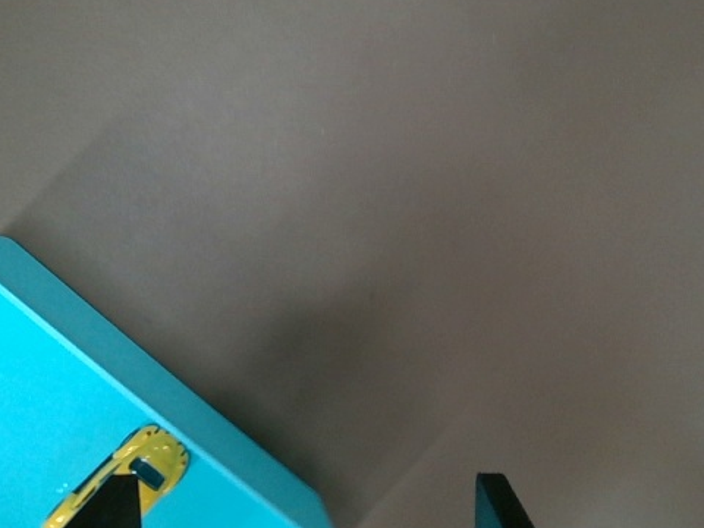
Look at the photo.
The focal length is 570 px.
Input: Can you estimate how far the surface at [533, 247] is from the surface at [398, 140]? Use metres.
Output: 0.135 m
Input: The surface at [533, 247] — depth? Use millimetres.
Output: 443 mm
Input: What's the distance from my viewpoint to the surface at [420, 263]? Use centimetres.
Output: 42.7 cm
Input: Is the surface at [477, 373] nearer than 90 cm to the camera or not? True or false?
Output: true
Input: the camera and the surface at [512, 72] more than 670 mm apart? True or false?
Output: false
